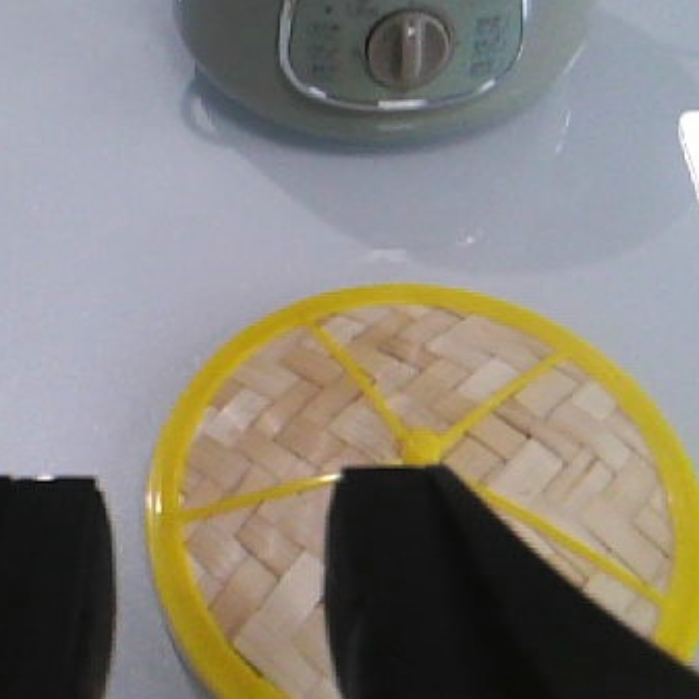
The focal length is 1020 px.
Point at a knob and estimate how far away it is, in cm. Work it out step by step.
Pixel: (407, 48)
Edge pixels: (375, 79), (437, 17)
Apparent span = sqrt((437 - 375)**2 + (79 - 17)**2) = 88 px
True span ~ 4.1 cm
Depth = focal length * true span / apparent span = 1020 * 4.1 / 88 = 47.5 cm
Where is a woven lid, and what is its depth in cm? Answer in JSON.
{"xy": [384, 374], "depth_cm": 43.7}
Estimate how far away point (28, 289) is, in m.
0.528
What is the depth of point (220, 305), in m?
0.513
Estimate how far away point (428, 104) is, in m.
0.524
